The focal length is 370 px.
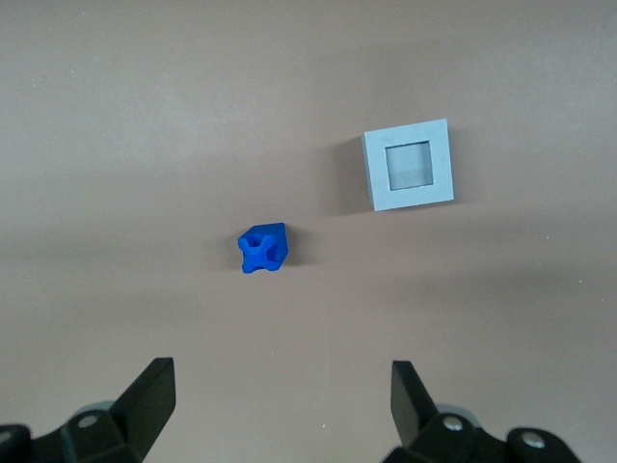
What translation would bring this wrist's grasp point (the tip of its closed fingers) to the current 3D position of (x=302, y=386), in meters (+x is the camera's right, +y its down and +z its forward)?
(-0.006, 0.182, 0.411)

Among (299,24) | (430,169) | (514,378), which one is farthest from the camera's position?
(514,378)

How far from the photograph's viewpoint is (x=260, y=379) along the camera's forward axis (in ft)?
1.86

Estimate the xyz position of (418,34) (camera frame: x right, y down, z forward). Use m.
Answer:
(0.133, -0.248, 0.461)

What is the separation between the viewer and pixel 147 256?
542 millimetres

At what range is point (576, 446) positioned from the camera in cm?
55.5

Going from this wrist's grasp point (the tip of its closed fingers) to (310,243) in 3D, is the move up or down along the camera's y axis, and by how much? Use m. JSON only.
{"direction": "up", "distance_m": 0.037}

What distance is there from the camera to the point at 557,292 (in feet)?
1.68

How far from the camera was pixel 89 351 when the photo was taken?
0.58 m

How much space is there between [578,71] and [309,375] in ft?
1.79

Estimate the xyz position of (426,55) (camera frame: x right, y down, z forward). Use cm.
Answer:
(14.4, -22.3, 46.6)

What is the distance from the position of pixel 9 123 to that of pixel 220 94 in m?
0.31

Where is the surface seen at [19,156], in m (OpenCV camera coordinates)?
(-0.418, -0.108, 0.525)

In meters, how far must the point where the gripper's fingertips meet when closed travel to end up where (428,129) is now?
0.33

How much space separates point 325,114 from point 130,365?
0.48 meters

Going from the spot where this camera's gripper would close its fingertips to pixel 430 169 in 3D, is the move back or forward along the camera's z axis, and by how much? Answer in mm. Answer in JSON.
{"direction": "forward", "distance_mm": 271}

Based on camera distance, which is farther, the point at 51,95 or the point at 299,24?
the point at 51,95

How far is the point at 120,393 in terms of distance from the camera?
590 mm

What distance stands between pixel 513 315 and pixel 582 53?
0.35m

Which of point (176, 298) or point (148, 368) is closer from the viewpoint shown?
point (148, 368)

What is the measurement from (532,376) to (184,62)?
658mm

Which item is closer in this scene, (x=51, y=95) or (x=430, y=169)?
(x=430, y=169)

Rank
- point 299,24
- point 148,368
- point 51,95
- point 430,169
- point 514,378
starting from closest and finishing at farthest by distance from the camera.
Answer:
point 148,368
point 430,169
point 299,24
point 51,95
point 514,378

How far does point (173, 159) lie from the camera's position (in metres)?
0.51

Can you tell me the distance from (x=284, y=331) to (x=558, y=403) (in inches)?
16.48

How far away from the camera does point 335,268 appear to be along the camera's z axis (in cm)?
52.7

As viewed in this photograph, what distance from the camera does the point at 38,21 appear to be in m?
0.49
